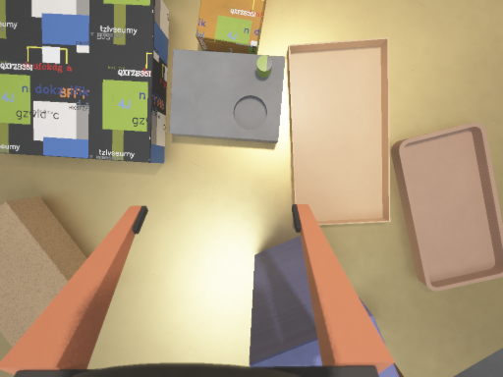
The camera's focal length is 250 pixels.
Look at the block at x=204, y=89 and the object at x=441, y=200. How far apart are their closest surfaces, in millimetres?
142
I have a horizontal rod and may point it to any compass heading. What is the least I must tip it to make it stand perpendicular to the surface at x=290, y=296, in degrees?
0
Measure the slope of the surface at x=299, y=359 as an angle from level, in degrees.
0
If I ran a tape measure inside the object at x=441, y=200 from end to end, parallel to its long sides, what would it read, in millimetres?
181
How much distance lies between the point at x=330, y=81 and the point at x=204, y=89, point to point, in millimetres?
152
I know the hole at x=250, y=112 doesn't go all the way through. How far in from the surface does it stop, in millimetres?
8
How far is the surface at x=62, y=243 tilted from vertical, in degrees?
0
